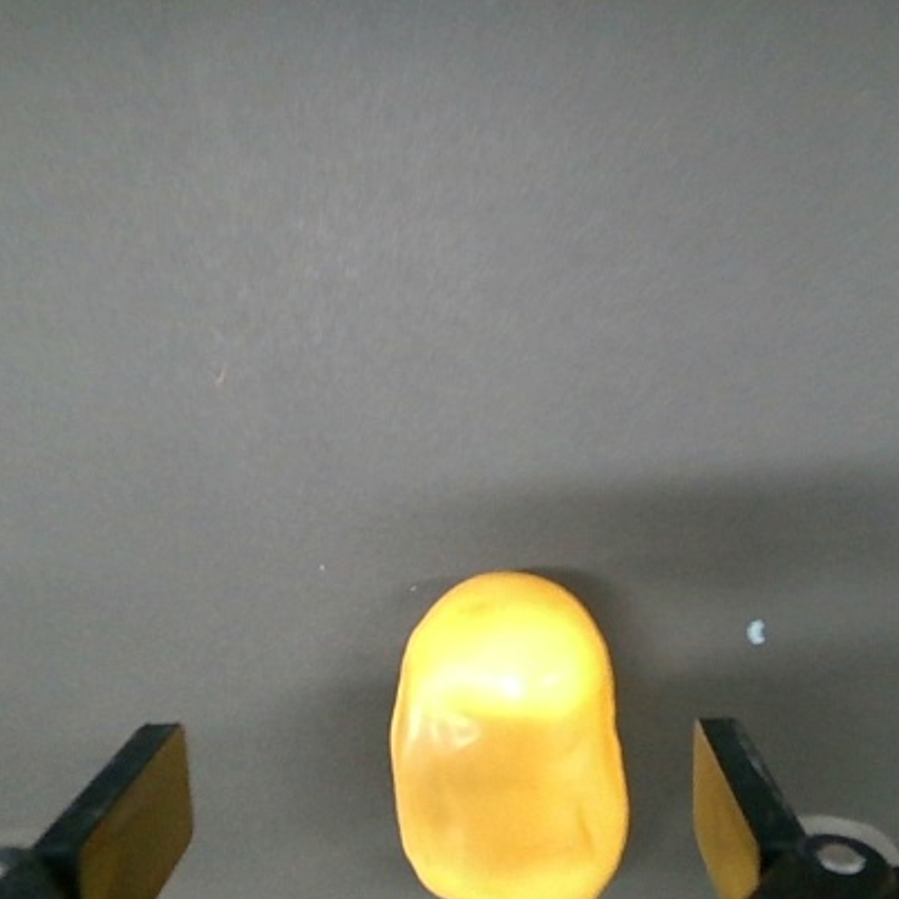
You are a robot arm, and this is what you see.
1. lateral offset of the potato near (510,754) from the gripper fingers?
1.3 centimeters right
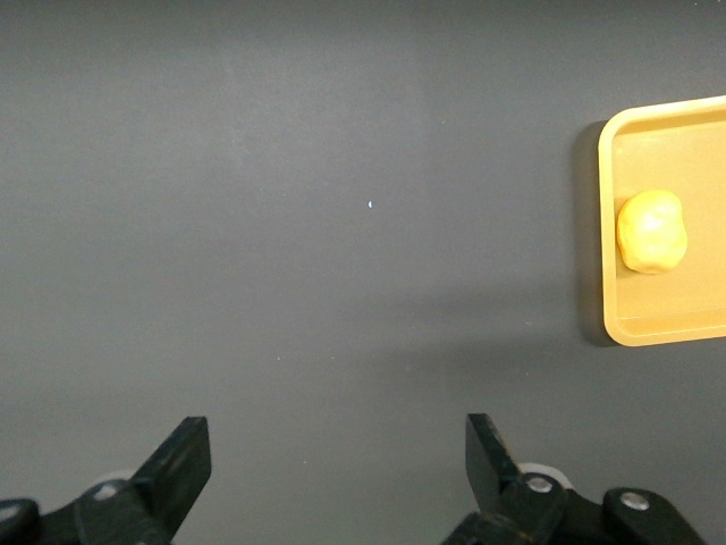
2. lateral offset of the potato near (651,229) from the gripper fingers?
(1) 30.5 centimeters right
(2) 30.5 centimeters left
(1)
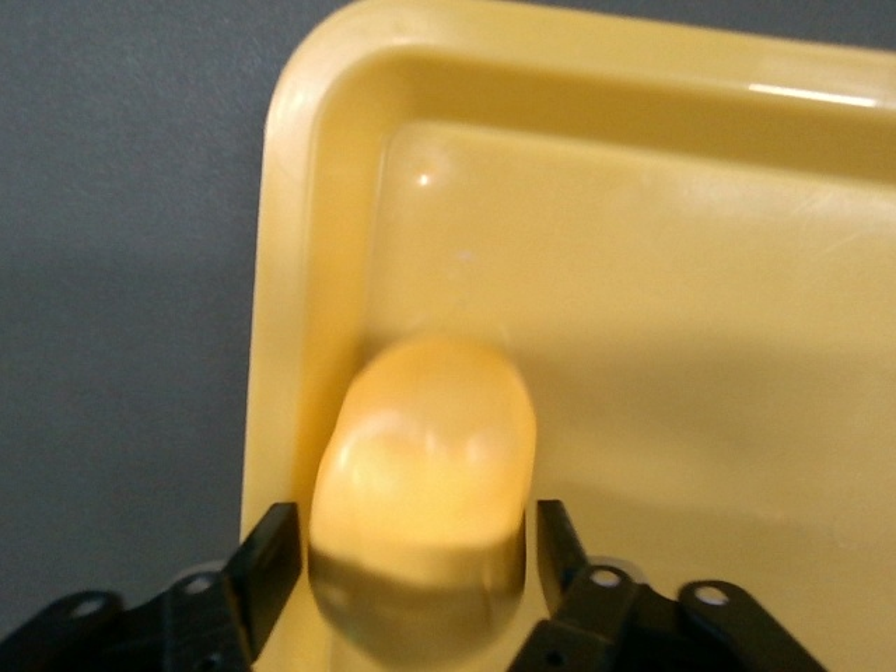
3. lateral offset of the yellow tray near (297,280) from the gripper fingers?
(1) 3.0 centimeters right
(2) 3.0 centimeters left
(2)
